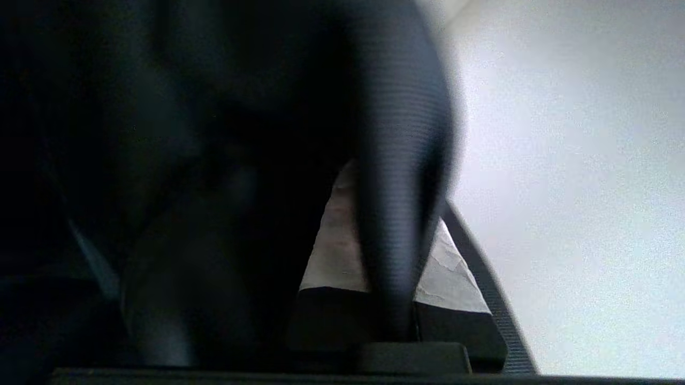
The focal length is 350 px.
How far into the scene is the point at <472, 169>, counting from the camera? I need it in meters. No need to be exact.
Close to 0.35m.
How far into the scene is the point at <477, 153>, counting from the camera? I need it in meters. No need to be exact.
Close to 0.35m.
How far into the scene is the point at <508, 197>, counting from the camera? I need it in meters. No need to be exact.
Close to 0.32m.
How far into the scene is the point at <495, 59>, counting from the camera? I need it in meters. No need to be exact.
Close to 0.37m.
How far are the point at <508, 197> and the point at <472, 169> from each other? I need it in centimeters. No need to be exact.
Just about 4cm.
